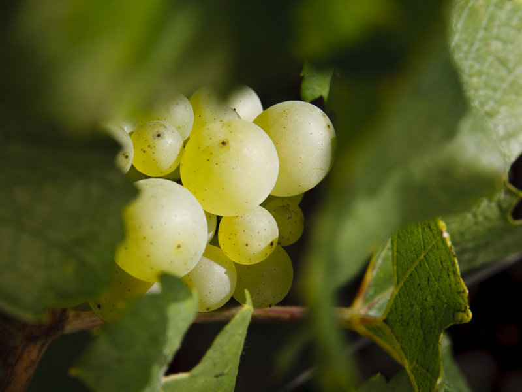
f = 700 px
sensor-to-point at (387, 48) distance: 6cm.
sensor-to-yellow-green grape located at (161, 230) distance: 9cm.
sensor-to-bunch of white grapes distance: 10cm.
sensor-to-point at (96, 75) distance: 5cm.
sensor-to-point at (30, 53) distance: 5cm.
sensor-to-point at (225, 206) distance: 10cm.
